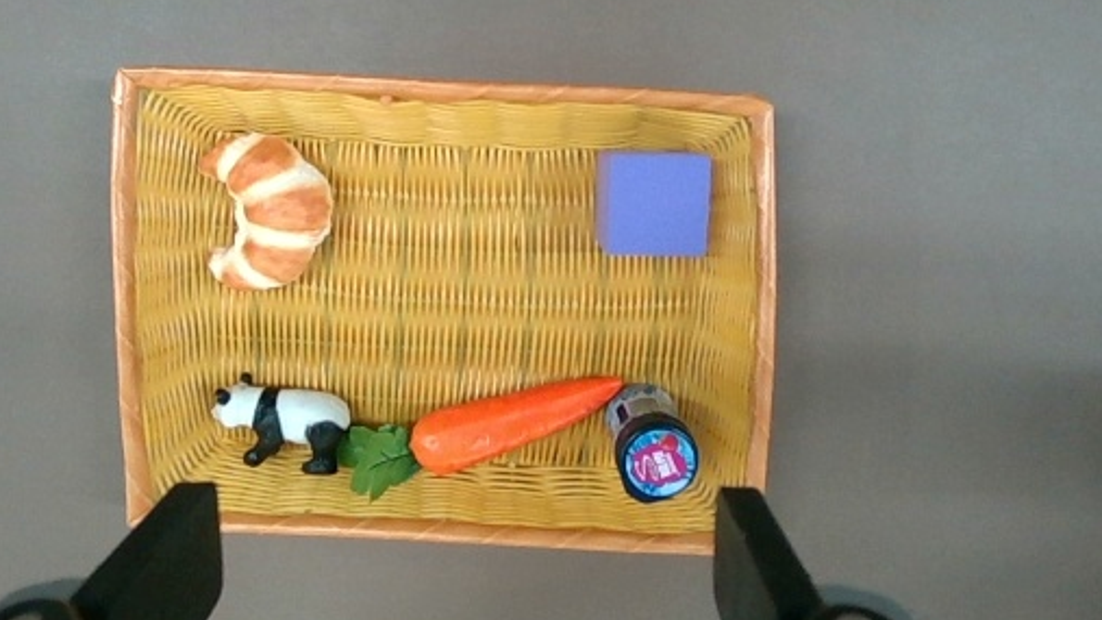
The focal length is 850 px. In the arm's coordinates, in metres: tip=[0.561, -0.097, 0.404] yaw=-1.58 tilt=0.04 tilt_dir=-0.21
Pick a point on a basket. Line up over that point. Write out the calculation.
Basket: at (461, 283)
Going straight down, the gripper lands at: (500, 284)
Error right in the image ≈ -0.026 m
Error up in the image ≈ 0.001 m
Image right, in the arm's axes = (cos(yaw), sin(yaw)) = (cos(-1.58), sin(-1.58)) = (-0.009, -1.000)
Image up, in the arm's axes = (-sin(yaw), cos(yaw)) = (1.000, -0.009)
Move = error right * image right + error up * image up = -0.026 * (-0.009, -1.000) + 0.001 * (1.000, -0.009) = (0.001, 0.026) m
Target = tip + move = (0.561, -0.097) + (0.001, 0.026) = (0.562, -0.071) m
Distance to move = sqrt(0.001^2 + 0.026^2) = 0.026 m
Lined up to begin with (within 0.02 m)? 0.026 >= 0.02, so no
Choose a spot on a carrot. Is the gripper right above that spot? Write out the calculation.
Carrot: at (461, 436)
Going straight down, the gripper lands at: (500, 284)
Error right in the image ≈ -0.027 m
Error up in the image ≈ -0.093 m
Image right, in the arm's axes = (cos(yaw), sin(yaw)) = (cos(-1.58), sin(-1.58)) = (-0.009, -1.000)
Image up, in the arm's axes = (-sin(yaw), cos(yaw)) = (1.000, -0.009)
Move = error right * image right + error up * image up = -0.027 * (-0.009, -1.000) + (-0.093) * (1.000, -0.009) = (-0.093, 0.028) m
Target = tip + move = (0.561, -0.097) + (-0.093, 0.028) = (0.468, -0.069) m
Distance to move = sqrt((-0.093)^2 + 0.028^2) = 0.097 m
Lined up (within 0.02 m)? 0.097 >= 0.02, so no
